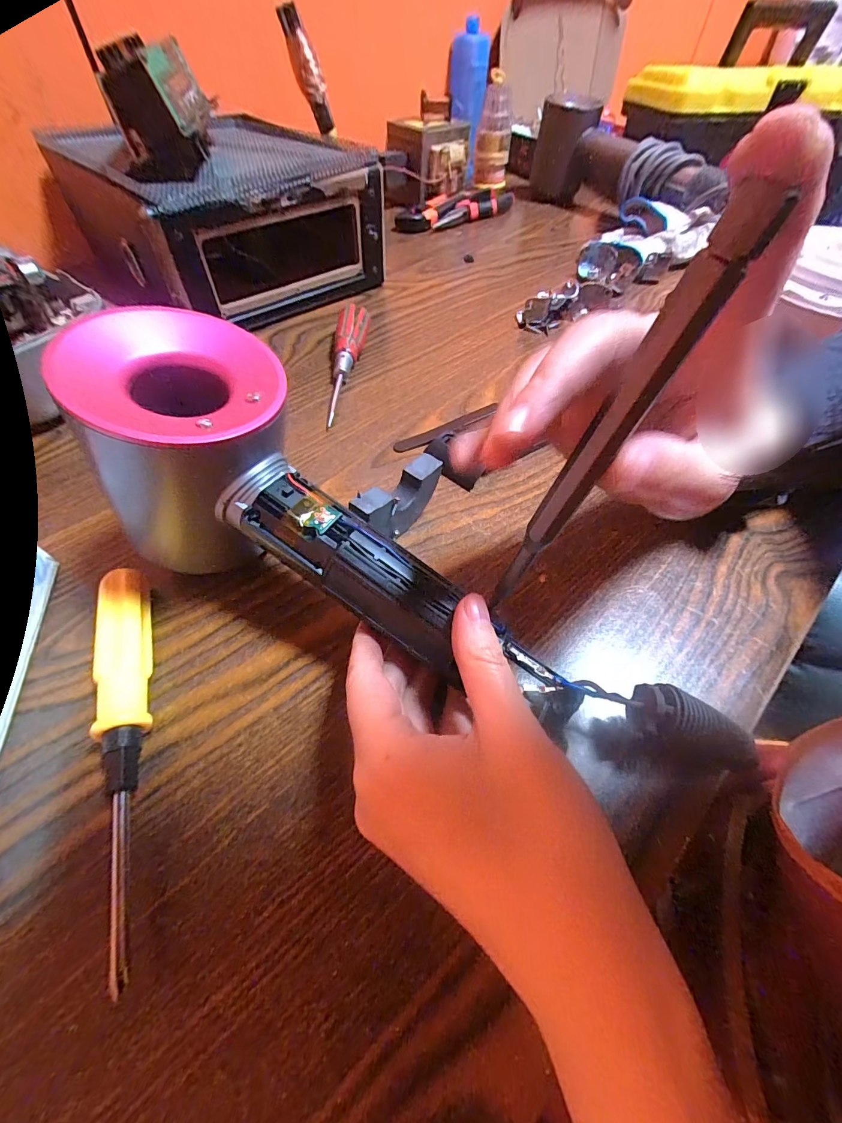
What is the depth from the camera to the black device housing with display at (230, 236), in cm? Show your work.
Opposite edges: (72, 218), (384, 191)
Actual size parallel to the image plane ≈ 29.2 cm
Size in the image = √((384 − 72)² + (218 − 191)²) = 313 px
Focal length ≈ 420 px
Distance = focal length × actual size ÷ size in the image = 420 × 29.2 ÷ 313 = 39.2 cm
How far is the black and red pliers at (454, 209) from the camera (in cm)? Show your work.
Opposite edges: (394, 226), (513, 195)
Actual size parallel to the image plane ≈ 17.2 cm
Size in the image = √((513 − 394)² + (226 − 195)²) = 123 px
Distance = focal length × actual size ÷ size in the image = 420 × 17.2 ÷ 123 = 58.7 cm
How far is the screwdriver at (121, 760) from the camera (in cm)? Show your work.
Opposite edges: (121, 569), (121, 994)
Actual size parallel to the image plane ≈ 17.2 cm
Size in the image = 994 − 569 = 425 px
Distance = focal length × actual size ÷ size in the image = 420 × 17.2 ÷ 425 = 17.0 cm
